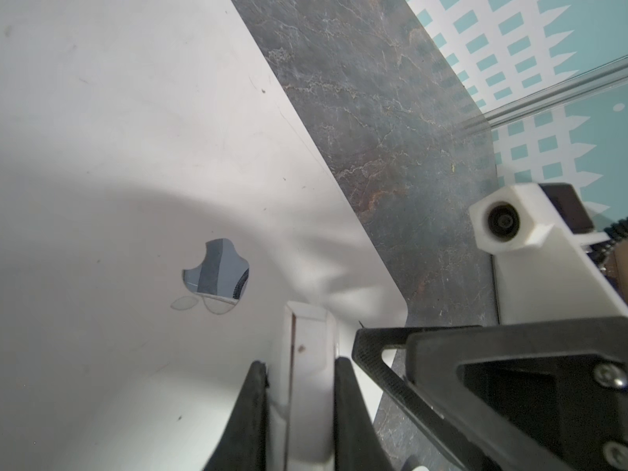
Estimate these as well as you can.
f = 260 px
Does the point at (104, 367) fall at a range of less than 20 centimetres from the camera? Yep.
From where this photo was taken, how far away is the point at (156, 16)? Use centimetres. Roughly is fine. About 11 centimetres.
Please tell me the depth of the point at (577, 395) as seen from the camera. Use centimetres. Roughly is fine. About 10 centimetres.
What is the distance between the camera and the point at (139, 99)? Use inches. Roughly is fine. About 4 inches.
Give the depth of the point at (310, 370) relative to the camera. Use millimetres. About 72 millimetres.
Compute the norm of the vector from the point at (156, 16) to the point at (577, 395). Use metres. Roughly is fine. About 0.22 metres.
